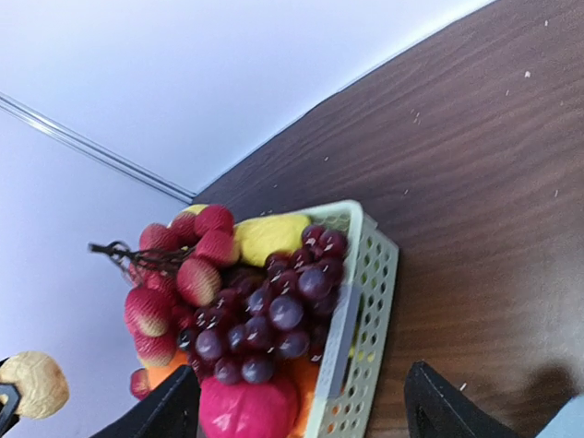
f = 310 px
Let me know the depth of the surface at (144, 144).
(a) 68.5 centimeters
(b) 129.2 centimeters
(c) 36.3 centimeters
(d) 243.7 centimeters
a
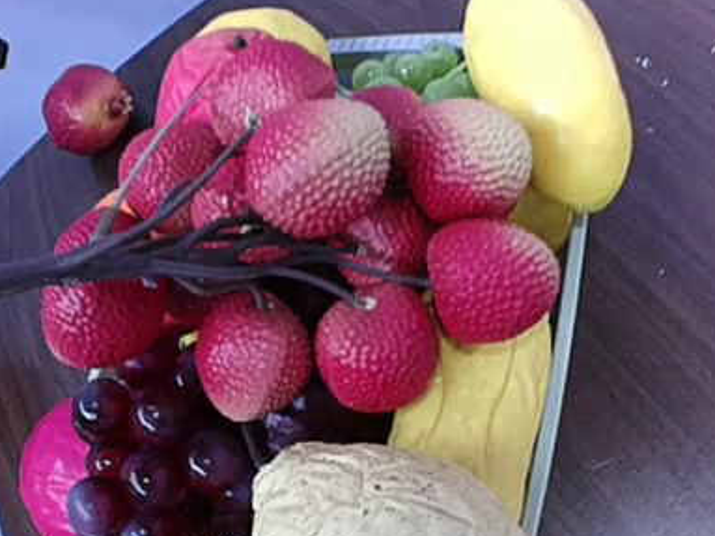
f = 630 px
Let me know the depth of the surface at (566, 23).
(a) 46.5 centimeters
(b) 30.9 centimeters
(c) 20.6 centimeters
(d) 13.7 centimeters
c
